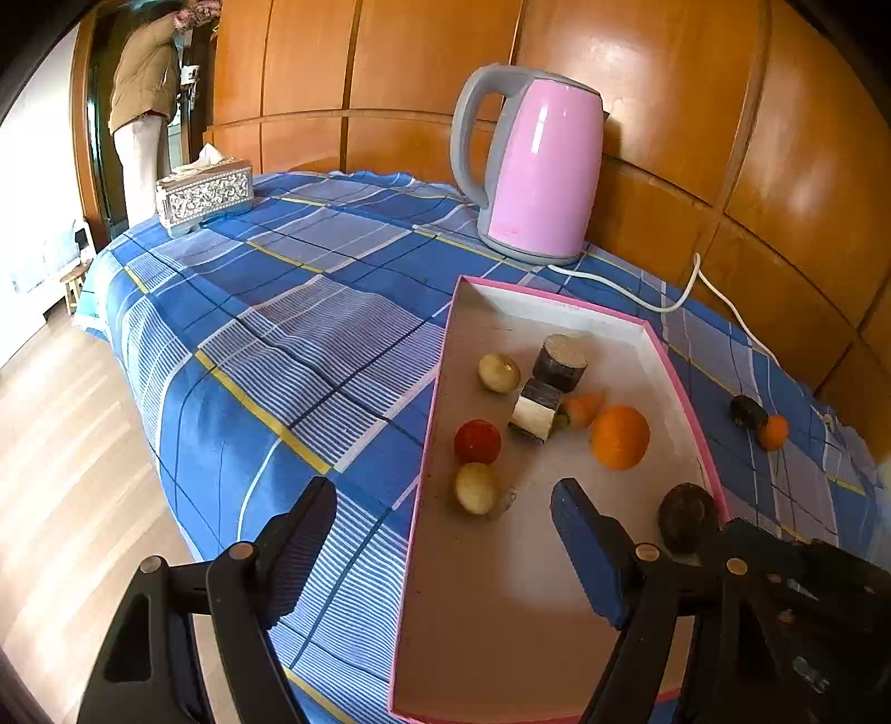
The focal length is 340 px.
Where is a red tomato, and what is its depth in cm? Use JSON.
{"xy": [478, 441], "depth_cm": 17.7}
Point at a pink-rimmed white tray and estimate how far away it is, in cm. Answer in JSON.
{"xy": [557, 312], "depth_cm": 29.0}
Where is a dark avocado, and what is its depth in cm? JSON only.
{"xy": [686, 517], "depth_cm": 15.0}
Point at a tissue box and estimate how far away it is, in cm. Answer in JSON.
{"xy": [205, 191], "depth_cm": 38.0}
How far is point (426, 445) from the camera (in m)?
0.159
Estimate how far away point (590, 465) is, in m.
0.196
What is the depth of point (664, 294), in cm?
41.5
